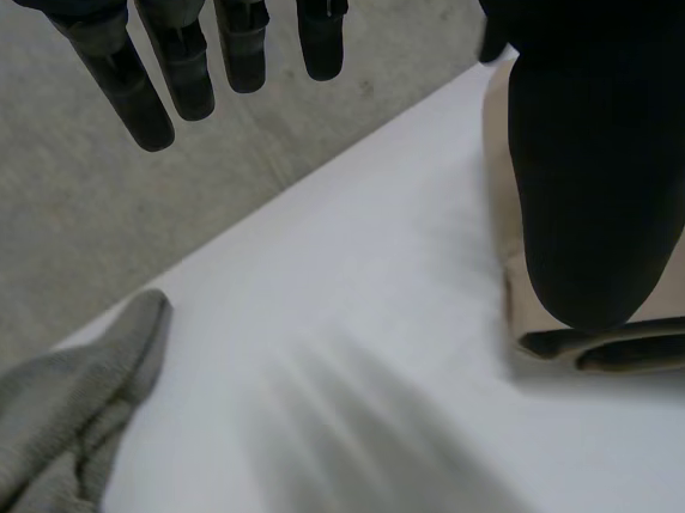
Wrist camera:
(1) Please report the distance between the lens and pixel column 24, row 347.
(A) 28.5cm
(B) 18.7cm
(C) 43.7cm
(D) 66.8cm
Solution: D
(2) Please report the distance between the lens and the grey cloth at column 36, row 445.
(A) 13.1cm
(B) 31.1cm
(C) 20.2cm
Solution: B
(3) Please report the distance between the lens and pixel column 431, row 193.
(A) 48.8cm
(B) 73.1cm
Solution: A
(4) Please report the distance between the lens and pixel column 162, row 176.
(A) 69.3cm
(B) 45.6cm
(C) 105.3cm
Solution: A
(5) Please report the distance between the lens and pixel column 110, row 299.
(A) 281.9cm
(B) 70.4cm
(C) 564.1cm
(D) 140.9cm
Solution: B
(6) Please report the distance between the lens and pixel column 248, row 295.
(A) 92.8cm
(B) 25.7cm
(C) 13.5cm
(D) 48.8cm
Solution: D
